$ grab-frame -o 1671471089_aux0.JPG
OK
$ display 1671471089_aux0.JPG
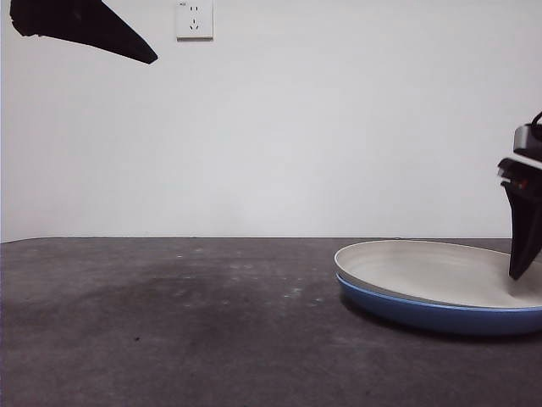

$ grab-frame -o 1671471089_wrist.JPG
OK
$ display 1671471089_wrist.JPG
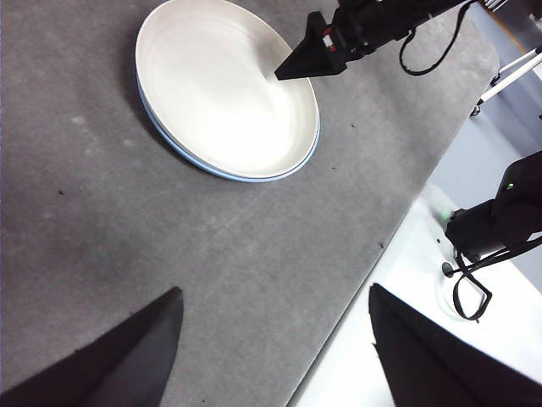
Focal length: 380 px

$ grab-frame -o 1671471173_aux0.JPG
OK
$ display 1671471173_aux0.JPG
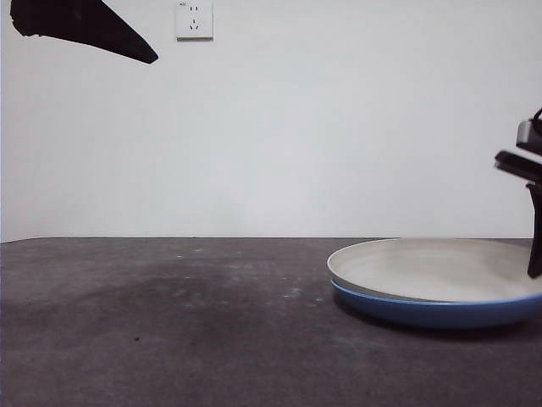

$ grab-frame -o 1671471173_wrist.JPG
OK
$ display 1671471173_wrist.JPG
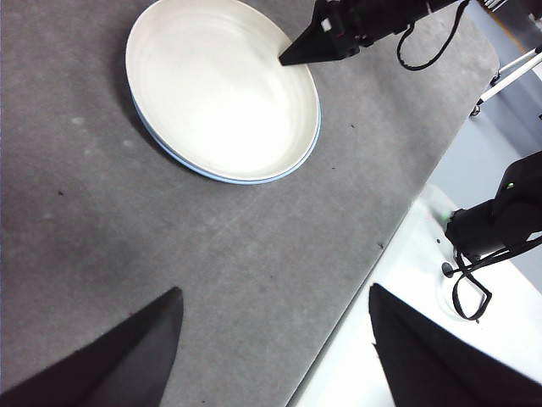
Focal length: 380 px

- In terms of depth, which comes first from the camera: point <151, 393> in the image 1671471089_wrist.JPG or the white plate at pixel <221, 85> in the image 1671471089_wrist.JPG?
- Point <151, 393> in the image 1671471089_wrist.JPG.
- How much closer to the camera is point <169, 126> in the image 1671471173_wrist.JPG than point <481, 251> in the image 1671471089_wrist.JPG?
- 0.105 m.
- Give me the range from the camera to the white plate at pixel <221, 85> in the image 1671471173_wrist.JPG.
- 0.420 m.
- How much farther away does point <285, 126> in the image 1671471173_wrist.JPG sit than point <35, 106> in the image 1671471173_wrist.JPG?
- 0.125 m.
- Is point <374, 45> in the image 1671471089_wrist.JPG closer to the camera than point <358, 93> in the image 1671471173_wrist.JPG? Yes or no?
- Yes.
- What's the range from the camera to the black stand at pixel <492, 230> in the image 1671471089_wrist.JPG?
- 0.444 m.
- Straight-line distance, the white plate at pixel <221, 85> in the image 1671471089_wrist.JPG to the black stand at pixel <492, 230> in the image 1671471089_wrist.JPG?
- 0.347 m.
